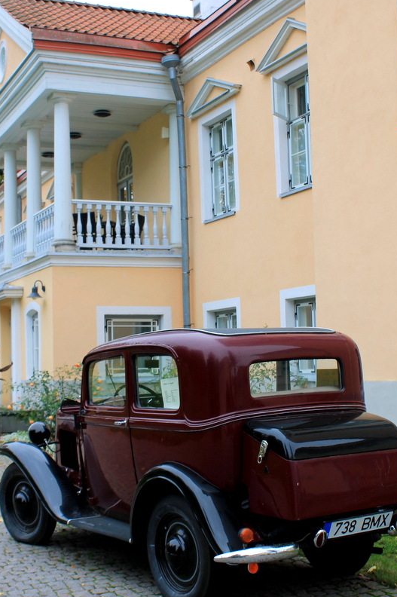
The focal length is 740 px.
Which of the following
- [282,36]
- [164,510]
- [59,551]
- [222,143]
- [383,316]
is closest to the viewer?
[164,510]

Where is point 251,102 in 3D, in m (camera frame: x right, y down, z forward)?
(0.86, -3.21, 12.27)

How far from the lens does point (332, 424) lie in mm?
4244

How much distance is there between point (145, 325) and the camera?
569 inches

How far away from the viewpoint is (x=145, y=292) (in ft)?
46.3

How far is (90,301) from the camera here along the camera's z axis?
539 inches

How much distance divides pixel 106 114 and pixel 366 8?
25.4 feet

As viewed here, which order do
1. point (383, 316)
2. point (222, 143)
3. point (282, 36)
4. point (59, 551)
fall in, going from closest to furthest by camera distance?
point (59, 551)
point (383, 316)
point (282, 36)
point (222, 143)

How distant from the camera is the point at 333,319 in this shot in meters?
9.15

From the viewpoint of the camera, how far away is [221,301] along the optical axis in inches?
515

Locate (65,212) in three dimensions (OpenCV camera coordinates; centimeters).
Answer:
(-243, -158, 1357)

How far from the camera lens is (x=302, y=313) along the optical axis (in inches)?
441

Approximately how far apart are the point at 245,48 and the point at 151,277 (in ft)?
14.6

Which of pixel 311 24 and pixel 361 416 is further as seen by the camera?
pixel 311 24

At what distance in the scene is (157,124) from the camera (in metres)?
15.6

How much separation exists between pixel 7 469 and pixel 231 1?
30.7ft

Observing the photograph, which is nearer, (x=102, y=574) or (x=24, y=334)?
(x=102, y=574)

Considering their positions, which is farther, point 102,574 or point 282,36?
point 282,36

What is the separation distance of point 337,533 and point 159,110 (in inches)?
489

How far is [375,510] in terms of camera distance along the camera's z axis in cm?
420

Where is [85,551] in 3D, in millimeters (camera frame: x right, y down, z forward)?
(-884, 1978, 5738)

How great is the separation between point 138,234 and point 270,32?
175 inches

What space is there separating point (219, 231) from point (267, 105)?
2.41m
